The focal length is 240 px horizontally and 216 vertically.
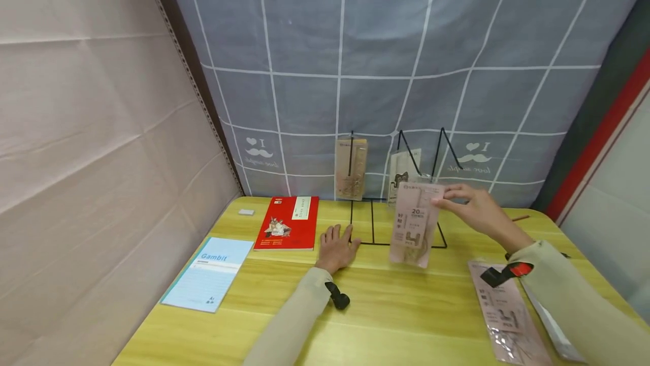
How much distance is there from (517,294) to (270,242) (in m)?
0.586

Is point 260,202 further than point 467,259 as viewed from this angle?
Yes

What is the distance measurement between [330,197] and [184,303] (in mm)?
503

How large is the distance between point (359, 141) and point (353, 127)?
0.153 feet

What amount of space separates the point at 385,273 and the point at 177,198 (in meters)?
0.571

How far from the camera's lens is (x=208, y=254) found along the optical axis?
65.0 cm

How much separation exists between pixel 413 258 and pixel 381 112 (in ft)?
1.265

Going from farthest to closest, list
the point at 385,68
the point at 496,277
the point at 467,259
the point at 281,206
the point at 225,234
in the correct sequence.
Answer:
the point at 281,206 > the point at 225,234 > the point at 467,259 > the point at 385,68 > the point at 496,277

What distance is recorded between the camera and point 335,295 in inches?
19.43

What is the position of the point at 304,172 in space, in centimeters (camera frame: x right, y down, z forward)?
(-6.7, -3.4, 74.3)

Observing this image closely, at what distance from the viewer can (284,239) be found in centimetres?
67.1

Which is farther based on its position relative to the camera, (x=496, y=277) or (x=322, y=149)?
(x=322, y=149)

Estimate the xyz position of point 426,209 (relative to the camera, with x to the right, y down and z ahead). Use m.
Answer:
(0.198, 0.061, 0.468)

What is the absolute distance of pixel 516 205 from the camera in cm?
73.5

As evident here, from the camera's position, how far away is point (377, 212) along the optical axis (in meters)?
0.748

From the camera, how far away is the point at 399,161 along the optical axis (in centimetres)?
57.7

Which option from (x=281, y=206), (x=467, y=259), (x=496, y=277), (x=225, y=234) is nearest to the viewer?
(x=496, y=277)

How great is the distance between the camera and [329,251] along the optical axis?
1.918 ft

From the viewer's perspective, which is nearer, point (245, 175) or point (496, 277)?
point (496, 277)

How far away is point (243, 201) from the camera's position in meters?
0.869

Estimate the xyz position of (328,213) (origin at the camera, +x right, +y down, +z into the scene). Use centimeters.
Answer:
(0.8, 11.1, 75.2)

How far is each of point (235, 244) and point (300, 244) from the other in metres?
0.187

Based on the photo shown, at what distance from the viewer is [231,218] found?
76.7cm
